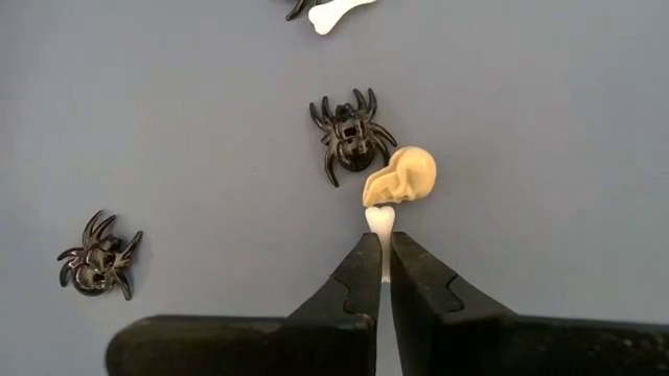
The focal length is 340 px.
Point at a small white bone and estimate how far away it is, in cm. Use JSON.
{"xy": [328, 17], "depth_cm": 11.0}
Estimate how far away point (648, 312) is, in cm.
10.9
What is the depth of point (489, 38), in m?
0.11
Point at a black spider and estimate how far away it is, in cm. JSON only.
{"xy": [353, 137], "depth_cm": 11.0}
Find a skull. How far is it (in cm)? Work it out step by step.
Location: (402, 182)
Opposite edges: (367, 179), (435, 169)
Apparent size = sqrt((435 - 367)**2 + (179 - 169)**2) = 69 px
Actual size ~ 2.1 cm
Depth = focal length * actual size / apparent size = 340 * 2.1 / 69 = 10.3 cm
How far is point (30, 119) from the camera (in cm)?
11.8
